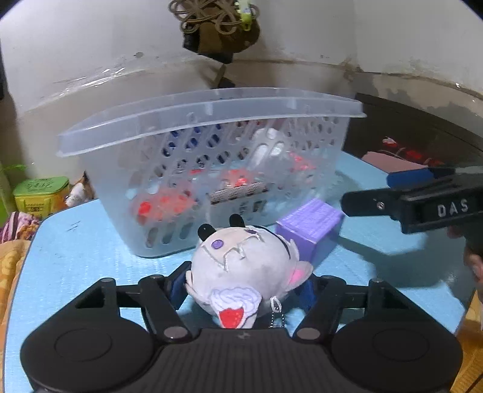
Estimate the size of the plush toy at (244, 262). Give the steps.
Real size ≈ 6.0 cm
Edges: (206, 311), (270, 231)
Size in the image = √((270 − 206)² + (311 − 231)²) = 102 px
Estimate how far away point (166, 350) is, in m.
0.051
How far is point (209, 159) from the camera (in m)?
0.160
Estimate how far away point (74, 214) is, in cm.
26.7
